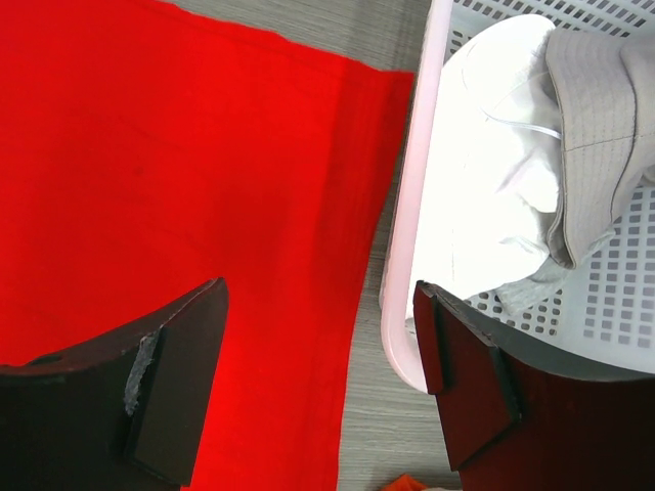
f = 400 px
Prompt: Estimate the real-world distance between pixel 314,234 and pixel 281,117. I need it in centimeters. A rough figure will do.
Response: 10

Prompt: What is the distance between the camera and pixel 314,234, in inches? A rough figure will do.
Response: 12

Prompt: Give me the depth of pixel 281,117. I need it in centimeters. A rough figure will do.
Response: 32

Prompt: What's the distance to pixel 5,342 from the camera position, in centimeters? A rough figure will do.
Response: 25

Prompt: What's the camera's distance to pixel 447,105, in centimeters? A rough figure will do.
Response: 31

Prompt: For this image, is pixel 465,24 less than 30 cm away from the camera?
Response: nope

